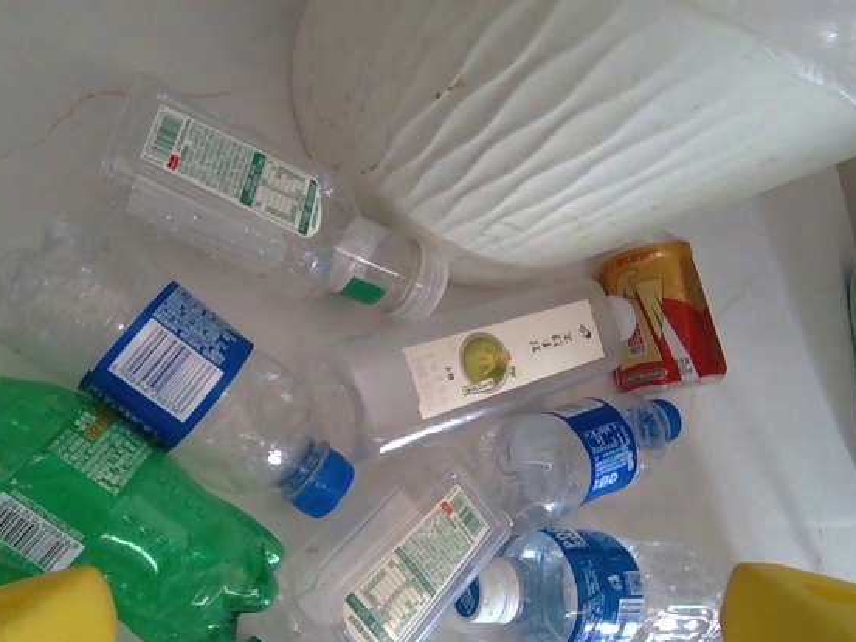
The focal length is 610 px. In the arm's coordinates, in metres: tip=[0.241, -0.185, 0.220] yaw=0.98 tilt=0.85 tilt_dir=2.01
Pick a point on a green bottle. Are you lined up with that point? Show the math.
Green bottle: pixel (48, 476)
Going straight down, the gripper lands at: (209, 558)
Error right in the image ≈ -0.054 m
Error up in the image ≈ 0.027 m
Image right, in the arm's axes = (cos(yaw), sin(yaw)) = (cos(0.98), sin(0.98)) = (0.557, 0.830)
Image up, in the arm's axes = (-sin(yaw), cos(yaw)) = (-0.830, 0.557)
Move = error right × image right + error up × image up = -0.054 × (0.557, 0.830) + 0.027 × (-0.830, 0.557) = (-0.052, -0.030) m
Goal = tip + move = (0.241, -0.185) + (-0.052, -0.030) = (0.189, -0.215) m
Distance to move = √((-0.052)² + (-0.030)²) = 0.060 m
Lined up (within 0.02 m)? 0.060 ≥ 0.02, so no
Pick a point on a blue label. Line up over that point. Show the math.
Blue label: pixel (179, 355)
Going straight down, the gripper lands at: (209, 558)
Error right in the image ≈ -0.017 m
Error up in the image ≈ 0.073 m
Image right, in the arm's axes = (cos(yaw), sin(yaw)) = (cos(0.98), sin(0.98)) = (0.557, 0.830)
Image up, in the arm's axes = (-sin(yaw), cos(yaw)) = (-0.830, 0.557)
Move = error right × image right + error up × image up = -0.017 × (0.557, 0.830) + 0.073 × (-0.830, 0.557) = (-0.070, 0.027) m
Goal = tip + move = (0.241, -0.185) + (-0.070, 0.027) = (0.171, -0.158) m
Distance to move = √((-0.070)² + 0.027²) = 0.075 m
Lined up to begin with (within 0.02 m)? 0.075 ≥ 0.02, so no
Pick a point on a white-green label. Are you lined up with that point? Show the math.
White-green label: pixel (189, 148)
Going straight down, the gripper lands at: (209, 558)
Error right in the image ≈ -0.021 m
Error up in the image ≈ 0.155 m
Image right, in the arm's axes = (cos(yaw), sin(yaw)) = (cos(0.98), sin(0.98)) = (0.557, 0.830)
Image up, in the arm's axes = (-sin(yaw), cos(yaw)) = (-0.830, 0.557)
Move = error right × image right + error up × image up = -0.021 × (0.557, 0.830) + 0.155 × (-0.830, 0.557) = (-0.140, 0.069) m
Goal = tip + move = (0.241, -0.185) + (-0.140, 0.069) = (0.101, -0.116) m
Distance to move = √((-0.140)² + 0.069²) = 0.156 m
Lined up (within 0.02 m)? 0.156 ≥ 0.02, so no
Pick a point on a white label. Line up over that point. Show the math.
White label: pixel (464, 368)
Going straight down, the gripper lands at: (209, 558)
Error right in the image ≈ 0.109 m
Error up in the image ≈ 0.082 m
Image right, in the arm's axes = (cos(yaw), sin(yaw)) = (cos(0.98), sin(0.98)) = (0.557, 0.830)
Image up, in the arm's axes = (-sin(yaw), cos(yaw)) = (-0.830, 0.557)
Move = error right × image right + error up × image up = 0.109 × (0.557, 0.830) + 0.082 × (-0.830, 0.557) = (-0.007, 0.136) m
Goal = tip + move = (0.241, -0.185) + (-0.007, 0.136) = (0.234, -0.049) m
Distance to move = √((-0.007)² + 0.136²) = 0.136 m
Lined up to begin with (within 0.02 m)? 0.136 ≥ 0.02, so no
